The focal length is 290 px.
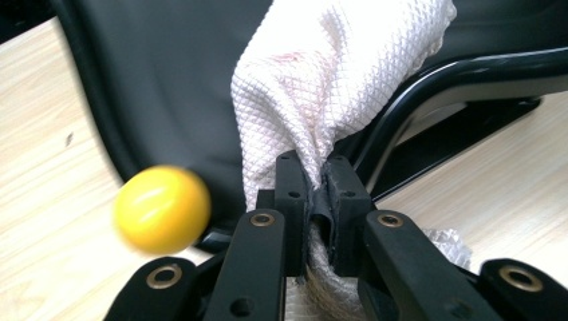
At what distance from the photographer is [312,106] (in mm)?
100

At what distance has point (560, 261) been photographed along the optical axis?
0.621ft

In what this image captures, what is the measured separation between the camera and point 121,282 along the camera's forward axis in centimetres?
23.0

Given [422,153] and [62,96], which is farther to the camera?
[62,96]

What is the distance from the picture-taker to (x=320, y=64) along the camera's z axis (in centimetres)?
10.2

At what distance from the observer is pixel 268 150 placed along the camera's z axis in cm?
11.0

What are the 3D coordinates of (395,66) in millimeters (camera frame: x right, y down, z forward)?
(42, -35, 107)

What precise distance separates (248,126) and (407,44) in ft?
0.216

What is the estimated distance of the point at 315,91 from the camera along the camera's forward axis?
0.101 metres

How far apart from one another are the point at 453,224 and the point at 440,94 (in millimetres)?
131

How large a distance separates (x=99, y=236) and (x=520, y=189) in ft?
1.110

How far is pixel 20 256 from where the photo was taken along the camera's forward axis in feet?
0.834

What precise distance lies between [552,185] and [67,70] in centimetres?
49.1

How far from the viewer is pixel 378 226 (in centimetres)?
6.8

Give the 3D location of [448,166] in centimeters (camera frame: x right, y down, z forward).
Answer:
(13.0, 0.5, 22.6)

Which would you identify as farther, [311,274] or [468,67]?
[468,67]

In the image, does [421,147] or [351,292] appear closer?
[351,292]

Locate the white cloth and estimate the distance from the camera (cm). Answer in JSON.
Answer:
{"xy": [327, 87], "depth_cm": 10.1}
